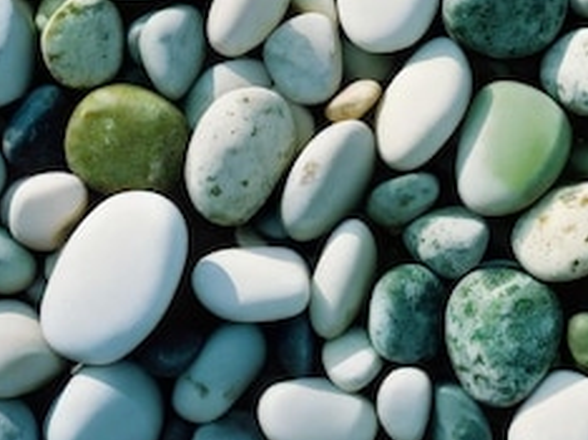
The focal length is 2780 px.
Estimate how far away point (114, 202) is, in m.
0.73
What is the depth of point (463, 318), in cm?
73.4
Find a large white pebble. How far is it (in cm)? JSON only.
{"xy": [114, 277], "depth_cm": 72.8}
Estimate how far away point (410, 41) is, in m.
0.75
